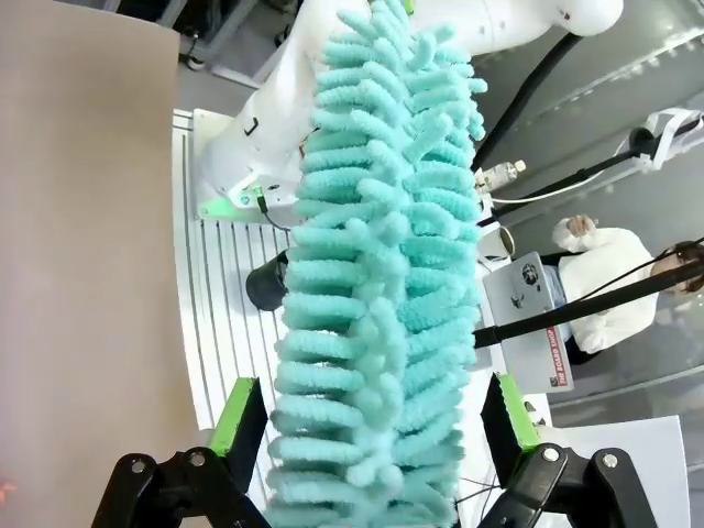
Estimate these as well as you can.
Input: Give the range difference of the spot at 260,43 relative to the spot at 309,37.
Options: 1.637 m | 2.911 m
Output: 1.637 m
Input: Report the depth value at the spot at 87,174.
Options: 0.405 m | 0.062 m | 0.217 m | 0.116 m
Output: 0.405 m
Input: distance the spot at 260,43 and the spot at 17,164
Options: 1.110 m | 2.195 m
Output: 2.195 m
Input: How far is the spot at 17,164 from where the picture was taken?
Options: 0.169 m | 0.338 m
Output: 0.338 m
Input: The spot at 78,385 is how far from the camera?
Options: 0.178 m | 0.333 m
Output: 0.333 m
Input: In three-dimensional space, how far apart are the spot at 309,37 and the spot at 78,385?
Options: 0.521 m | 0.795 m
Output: 0.521 m
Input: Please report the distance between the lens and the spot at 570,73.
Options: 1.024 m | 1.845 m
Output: 1.845 m
